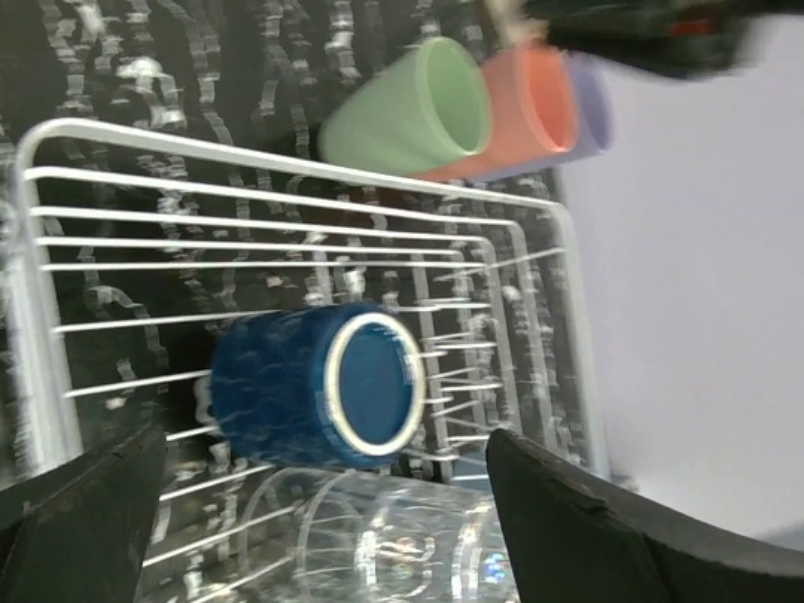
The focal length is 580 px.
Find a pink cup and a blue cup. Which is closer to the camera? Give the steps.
Pink cup: pixel (539, 81), depth ~ 45.2 cm
Blue cup: pixel (314, 386), depth ~ 26.0 cm
Comparison: 26.0 < 45.2
Answer: blue cup
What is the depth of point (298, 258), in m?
0.407
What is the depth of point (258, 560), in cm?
32.2
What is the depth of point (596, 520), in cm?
9.1
